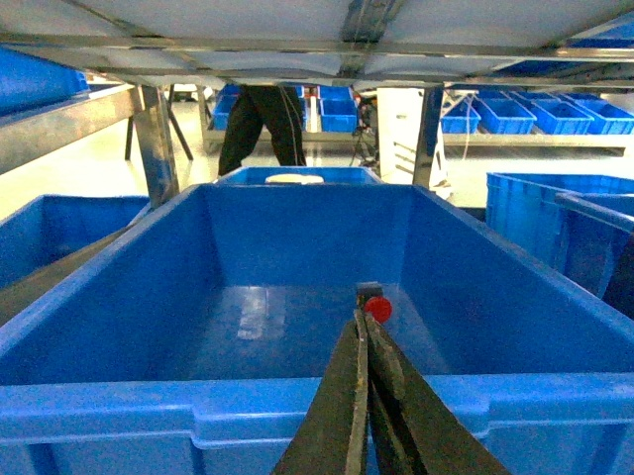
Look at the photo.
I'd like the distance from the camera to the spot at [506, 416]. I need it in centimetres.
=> 17
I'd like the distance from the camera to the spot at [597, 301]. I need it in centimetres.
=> 25
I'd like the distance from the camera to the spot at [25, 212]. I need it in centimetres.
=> 105
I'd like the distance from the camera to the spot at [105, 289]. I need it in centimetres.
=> 29
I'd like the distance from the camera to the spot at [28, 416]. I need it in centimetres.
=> 15
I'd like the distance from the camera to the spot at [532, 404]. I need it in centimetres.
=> 17
